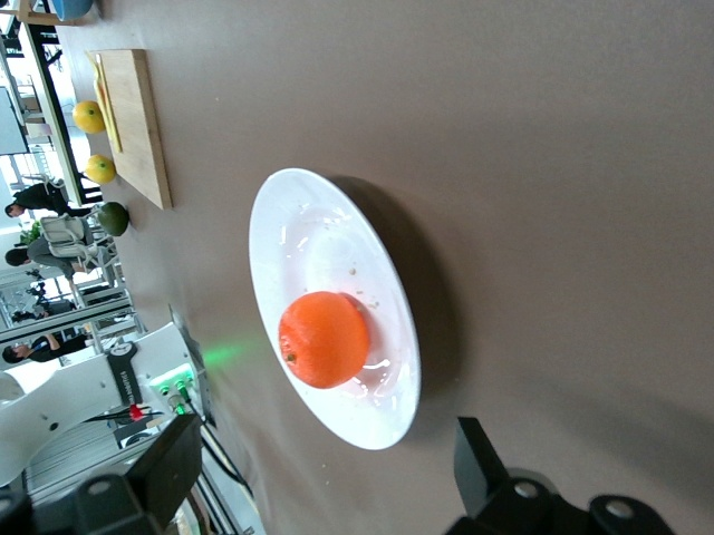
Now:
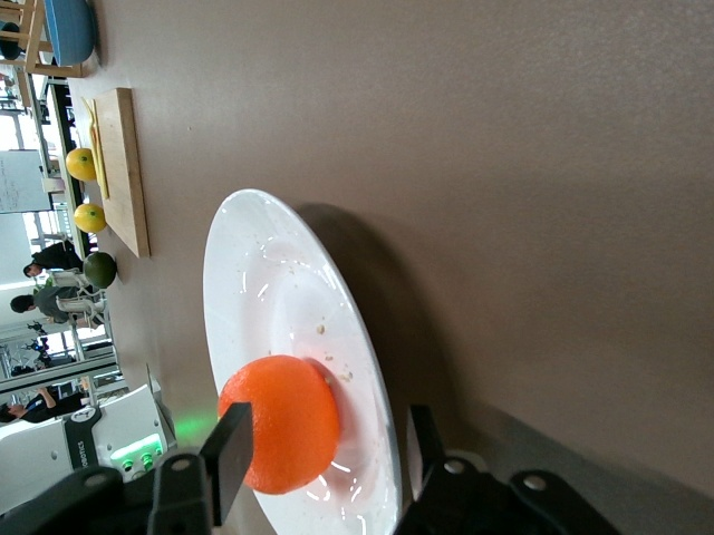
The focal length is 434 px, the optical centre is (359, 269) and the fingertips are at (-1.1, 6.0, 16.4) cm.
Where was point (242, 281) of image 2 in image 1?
[282, 234]
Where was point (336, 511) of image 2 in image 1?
[368, 398]
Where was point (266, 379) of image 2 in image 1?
[314, 309]
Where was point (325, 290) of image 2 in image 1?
[356, 241]
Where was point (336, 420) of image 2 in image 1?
[366, 336]
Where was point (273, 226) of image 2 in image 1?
[314, 195]
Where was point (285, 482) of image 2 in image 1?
[333, 378]
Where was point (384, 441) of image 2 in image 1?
[408, 348]
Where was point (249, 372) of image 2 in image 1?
[301, 305]
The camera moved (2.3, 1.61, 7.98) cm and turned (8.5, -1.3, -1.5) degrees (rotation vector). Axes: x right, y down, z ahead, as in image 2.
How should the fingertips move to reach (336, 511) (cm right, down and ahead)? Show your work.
Match in image 1: (368, 398)
Lens distortion: small
Corrected for the turn = (368, 398) rotated by (-8.5, 1.3, 1.5) degrees = (374, 472)
Parallax in y = 472 − 511 = -39 px
Pixels from centre = 472 − 269 = 203 px
Depth = (focal length × move down − pixels from centre × move ahead) / parallax = (434 × 1.61 − 203 × 7.98) / (-39) = (698.74 − 1619.94) / (-39) = -921.2 / (-39) = 23.6 cm
Right of the camera = (x − centre x) × depth / focal length = (336 − 359) × 23.6 / 434 = -1.3 cm
Down from the camera = (y − centre y) × depth / focal length = (511 − 269) × 23.6 / 434 = 13.2 cm
Offset = (right, down, depth) − fingertips = (-1.3, 13.2, 23.6) − (-1.1, 6.0, 16.4) = (-0.2, 7.2, 7.2) cm
Is that point where the fingertips would close? no
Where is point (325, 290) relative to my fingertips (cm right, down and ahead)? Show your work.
Match in image 1: (356, 241)
Lens distortion: small
Corrected for the turn = (356, 241) rotated by (-8.5, 1.3, 1.5) degrees = (366, 306)
Parallax in x = 366 − 325 = 41 px
Pixels from centre = 366 − 359 = 7 px
Depth = (focal length × move right − pixels from centre × move ahead) / parallax = (434 × 2.3 − 7 × 7.98) / 41 = (998.2 − 55.86) / 41 = 942.34 / 41 = 23.0 cm
Right of the camera = (x − centre x) × depth / focal length = (325 − 359) × 23.0 / 434 = -1.8 cm
Down from the camera = (y − centre y) × depth / focal length = (290 − 269) × 23.0 / 434 = 1.1 cm
Offset = (right, down, depth) − fingertips = (-1.8, 1.1, 23.0) − (-1.1, 6.0, 16.4) = (-0.7, -4.9, 6.6) cm
Is that point where the fingertips would close? no
